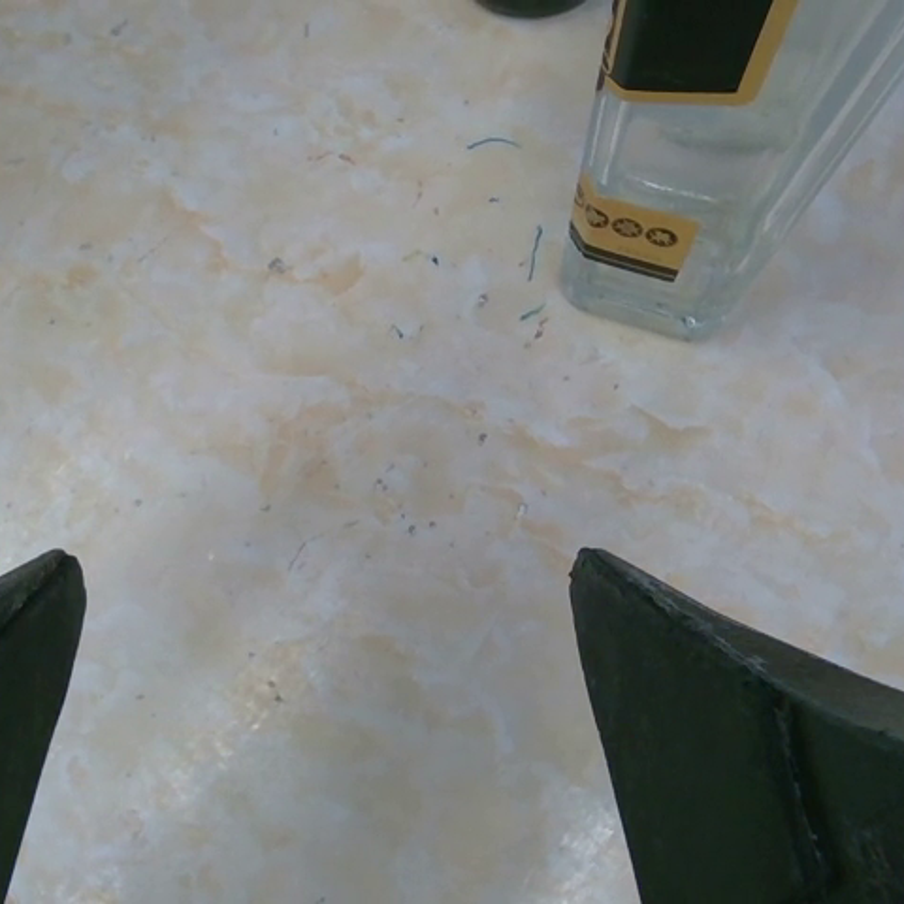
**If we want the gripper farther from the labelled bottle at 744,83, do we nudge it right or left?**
left

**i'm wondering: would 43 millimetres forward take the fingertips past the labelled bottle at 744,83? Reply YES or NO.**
NO

